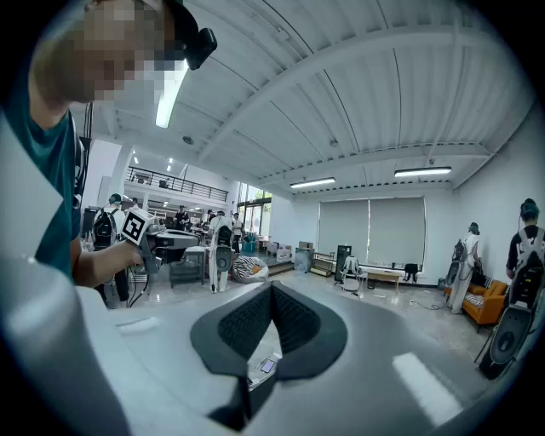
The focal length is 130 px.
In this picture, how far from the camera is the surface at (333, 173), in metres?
3.249 metres.
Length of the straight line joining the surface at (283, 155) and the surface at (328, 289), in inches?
129.3 inches.
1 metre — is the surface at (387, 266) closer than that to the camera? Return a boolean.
False
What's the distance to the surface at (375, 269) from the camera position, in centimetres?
289.7 centimetres.
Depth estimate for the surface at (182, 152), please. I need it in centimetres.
244.9 centimetres.
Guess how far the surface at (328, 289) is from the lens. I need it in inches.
106.1 inches.
